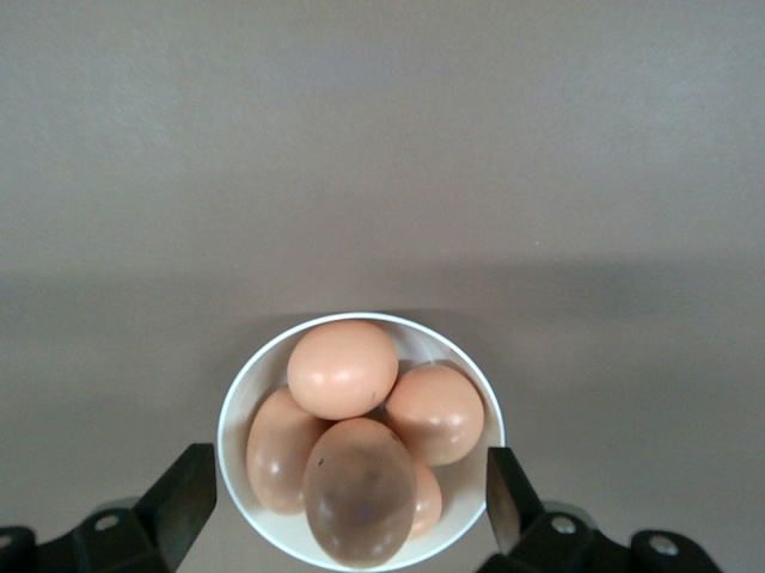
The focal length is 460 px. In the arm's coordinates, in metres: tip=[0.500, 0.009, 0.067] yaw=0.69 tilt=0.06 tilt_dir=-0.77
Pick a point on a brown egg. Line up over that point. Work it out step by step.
Brown egg: pixel (360, 472)
Spot straight below the gripper: (355, 455)
Gap right in the picture ≈ 0.002 m
Gap up in the picture ≈ -0.004 m
Picture right, in the arm's axes = (cos(yaw), sin(yaw)) = (cos(0.69), sin(0.69)) = (0.771, 0.637)
Picture up, in the arm's axes = (-sin(yaw), cos(yaw)) = (-0.637, 0.771)
Move = gap right × picture right + gap up × picture up = 0.002 × (0.771, 0.637) + (-0.004) × (-0.637, 0.771) = (0.004, -0.002) m
Target = tip + move = (0.500, 0.009) + (0.004, -0.002) = (0.504, 0.007) m
Distance to move = √(0.004² + (-0.002)²) = 0.004 m
Lined up to begin with (within 0.02 m)? 0.004 < 0.02, so yes
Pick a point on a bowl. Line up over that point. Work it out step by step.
Bowl: pixel (421, 345)
Spot straight below the gripper: (355, 455)
Gap right in the picture ≈ 0.028 m
Gap up in the picture ≈ 0.026 m
Picture right, in the arm's axes = (cos(yaw), sin(yaw)) = (cos(0.69), sin(0.69)) = (0.771, 0.637)
Picture up, in the arm's axes = (-sin(yaw), cos(yaw)) = (-0.637, 0.771)
Move = gap right × picture right + gap up × picture up = 0.028 × (0.771, 0.637) + 0.026 × (-0.637, 0.771) = (0.005, 0.038) m
Target = tip + move = (0.500, 0.009) + (0.005, 0.038) = (0.505, 0.047) m
Distance to move = √(0.005² + 0.038²) = 0.038 m
Lined up to begin with (within 0.02 m)? 0.038 ≥ 0.02, so no
